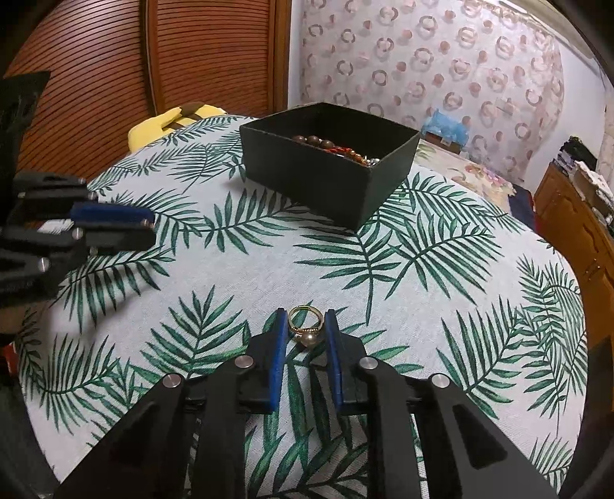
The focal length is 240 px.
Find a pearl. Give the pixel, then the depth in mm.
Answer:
[306, 325], 129 mm

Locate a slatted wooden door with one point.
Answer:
(96,76)

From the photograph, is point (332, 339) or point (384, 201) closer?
point (332, 339)

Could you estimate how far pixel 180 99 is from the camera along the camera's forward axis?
2.277 ft

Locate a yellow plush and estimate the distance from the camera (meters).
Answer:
(173, 119), 0.537 meters

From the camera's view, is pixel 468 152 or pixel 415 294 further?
pixel 468 152

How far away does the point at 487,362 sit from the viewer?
0.109m

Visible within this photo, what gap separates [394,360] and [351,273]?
62 millimetres

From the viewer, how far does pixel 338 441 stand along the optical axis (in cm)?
8.8

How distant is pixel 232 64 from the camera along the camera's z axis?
2.586 ft

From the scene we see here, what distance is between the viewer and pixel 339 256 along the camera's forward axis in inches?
6.39

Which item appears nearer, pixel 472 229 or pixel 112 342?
pixel 112 342

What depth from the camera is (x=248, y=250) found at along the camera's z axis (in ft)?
0.536

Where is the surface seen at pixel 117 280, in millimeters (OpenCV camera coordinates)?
(-146, 17, 140)

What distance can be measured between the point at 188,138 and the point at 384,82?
1918 mm

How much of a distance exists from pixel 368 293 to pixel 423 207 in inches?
4.65

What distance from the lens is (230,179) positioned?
223 mm

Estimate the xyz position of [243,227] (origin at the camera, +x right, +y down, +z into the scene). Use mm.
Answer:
(-48, -25, 178)

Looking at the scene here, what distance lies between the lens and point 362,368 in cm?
7.6

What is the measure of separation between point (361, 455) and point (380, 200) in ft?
0.590

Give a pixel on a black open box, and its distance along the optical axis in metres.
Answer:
[317,184], 0.169 metres
